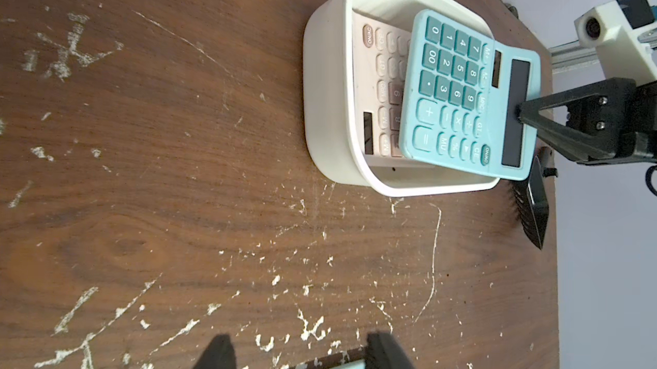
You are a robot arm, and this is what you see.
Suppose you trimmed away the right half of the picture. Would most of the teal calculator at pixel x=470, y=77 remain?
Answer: no
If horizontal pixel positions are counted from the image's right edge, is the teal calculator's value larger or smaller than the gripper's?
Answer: smaller
